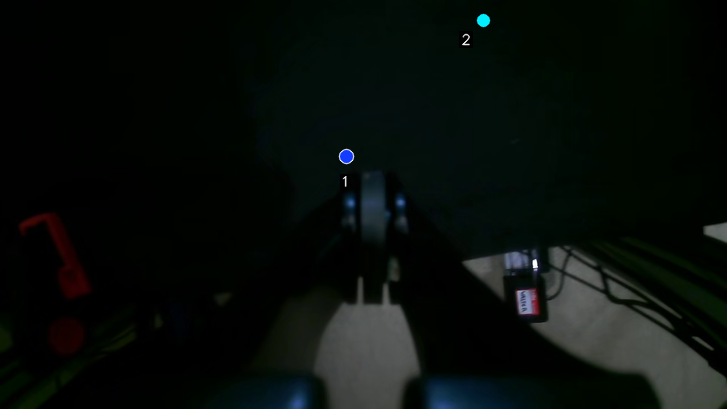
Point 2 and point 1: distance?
9.3 cm
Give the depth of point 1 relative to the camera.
16.6 cm
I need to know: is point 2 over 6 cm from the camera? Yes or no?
yes
